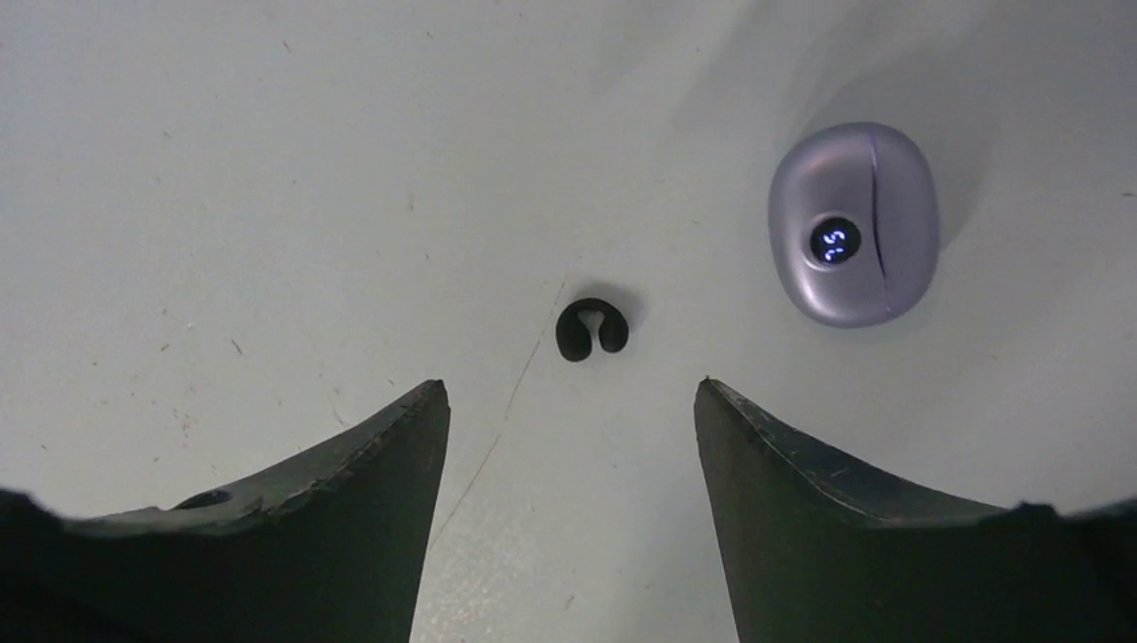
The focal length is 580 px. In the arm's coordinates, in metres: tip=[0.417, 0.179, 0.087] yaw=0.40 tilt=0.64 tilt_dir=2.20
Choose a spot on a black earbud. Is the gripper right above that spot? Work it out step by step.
Black earbud: at (574, 338)
Going straight down, the gripper lands at: (602, 324)
Offset right in the image ≈ -0.010 m
Offset up in the image ≈ -0.006 m
Image right, in the arm's axes = (cos(yaw), sin(yaw)) = (cos(0.40), sin(0.40)) = (0.921, 0.389)
Image up, in the arm's axes = (-sin(yaw), cos(yaw)) = (-0.389, 0.921)
Move = offset right * image right + offset up * image up = -0.010 * (0.921, 0.389) + (-0.006) * (-0.389, 0.921) = (-0.007, -0.009) m
New position = tip + move = (0.417, 0.179) + (-0.007, -0.009) = (0.410, 0.170) m
Length of the move = sqrt((-0.007)^2 + (-0.009)^2) = 0.011 m
Lined up (within 0.02 m)? 0.011 < 0.02, so yes
